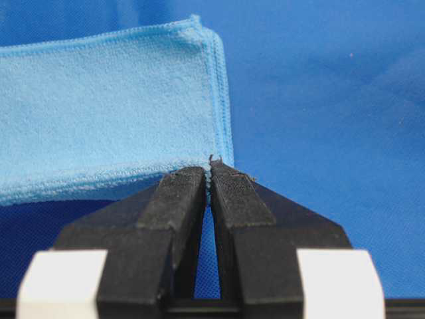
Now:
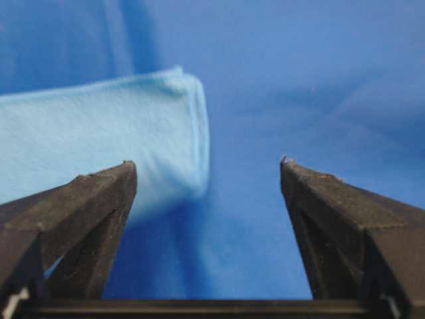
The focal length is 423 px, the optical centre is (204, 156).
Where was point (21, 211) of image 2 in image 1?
on the gripper
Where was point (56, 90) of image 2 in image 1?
[50, 41]
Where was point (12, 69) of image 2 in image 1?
out of view
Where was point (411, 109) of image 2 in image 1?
out of view
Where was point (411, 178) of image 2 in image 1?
out of view
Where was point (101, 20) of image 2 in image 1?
out of view
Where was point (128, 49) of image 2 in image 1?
out of view
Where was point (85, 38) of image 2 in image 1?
out of view
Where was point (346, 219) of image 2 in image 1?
on the gripper
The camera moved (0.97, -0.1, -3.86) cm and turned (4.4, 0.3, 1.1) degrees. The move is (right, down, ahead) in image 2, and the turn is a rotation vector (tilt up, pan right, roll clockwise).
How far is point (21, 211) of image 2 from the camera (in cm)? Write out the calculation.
Match in image 1: it moves with the camera, so can't triangulate
Depth ≈ 9.2 cm
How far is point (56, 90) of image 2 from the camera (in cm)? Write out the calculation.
Match in image 1: (50, 41)
Lens distortion: small
Corrected for the turn = (50, 41) rotated by (-4.4, -0.3, -1.1) degrees = (48, 78)
Parallax in y = 78 − 90 = -12 px
Pixels from centre = 78 − 156 = -78 px
Depth = (focal length × move down − pixels from centre × move ahead) ÷ parallax = (423 × (-0.1) − (-78) × (-3.86)) ÷ (-12) = (-42.3 − 301.08) ÷ (-12) = -343.38 ÷ (-12) = 28.6 cm
